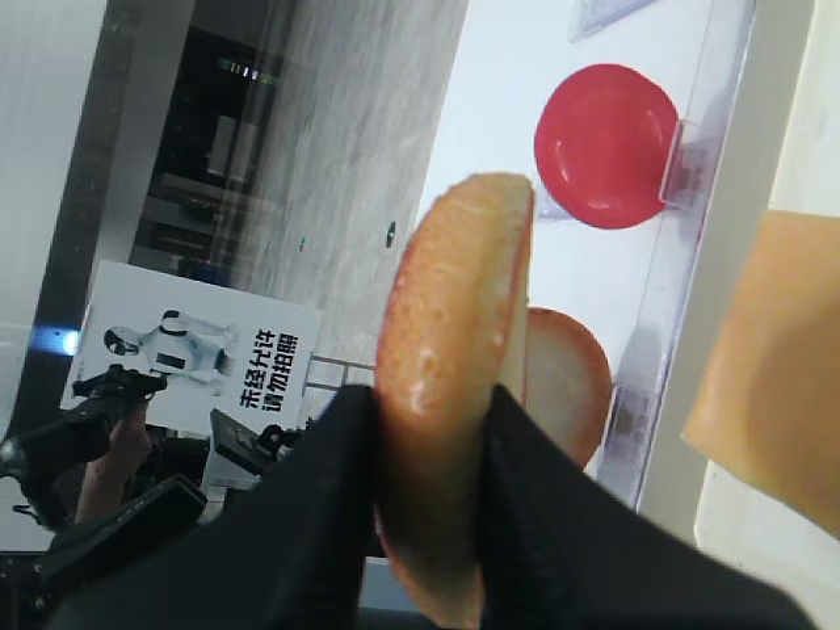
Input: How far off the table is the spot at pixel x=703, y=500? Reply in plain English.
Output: Measured up from the table, the spot at pixel x=703, y=500 is at 0.0 cm.
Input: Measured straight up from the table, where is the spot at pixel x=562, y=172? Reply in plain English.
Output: The spot at pixel x=562, y=172 is 7.1 cm above the table.
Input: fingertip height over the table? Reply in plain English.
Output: To bring its tips level with the table, the hand must descend 17.9 cm.
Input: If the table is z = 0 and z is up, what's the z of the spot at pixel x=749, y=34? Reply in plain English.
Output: The spot at pixel x=749, y=34 is 2.1 cm above the table.
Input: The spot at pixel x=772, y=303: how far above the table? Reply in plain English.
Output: Measured up from the table, the spot at pixel x=772, y=303 is at 5.4 cm.
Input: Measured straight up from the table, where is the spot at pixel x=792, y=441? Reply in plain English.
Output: Relative to the table, the height of the spot at pixel x=792, y=441 is 5.3 cm.
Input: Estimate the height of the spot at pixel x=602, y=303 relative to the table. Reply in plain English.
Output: The spot at pixel x=602, y=303 is 0.0 cm above the table.
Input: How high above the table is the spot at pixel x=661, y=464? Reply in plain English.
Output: The spot at pixel x=661, y=464 is 1.7 cm above the table.
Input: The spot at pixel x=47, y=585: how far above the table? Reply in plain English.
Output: The spot at pixel x=47, y=585 is 26.3 cm above the table.
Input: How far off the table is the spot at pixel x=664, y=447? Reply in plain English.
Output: The spot at pixel x=664, y=447 is 1.6 cm above the table.
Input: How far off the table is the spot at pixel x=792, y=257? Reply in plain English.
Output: The spot at pixel x=792, y=257 is 5.2 cm above the table.
